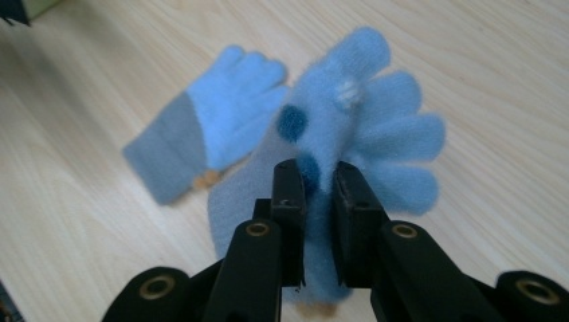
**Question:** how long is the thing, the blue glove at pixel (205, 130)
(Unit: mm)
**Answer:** Approx. 135 millimetres.

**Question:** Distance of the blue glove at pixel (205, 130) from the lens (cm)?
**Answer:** Approx. 21.5 centimetres.

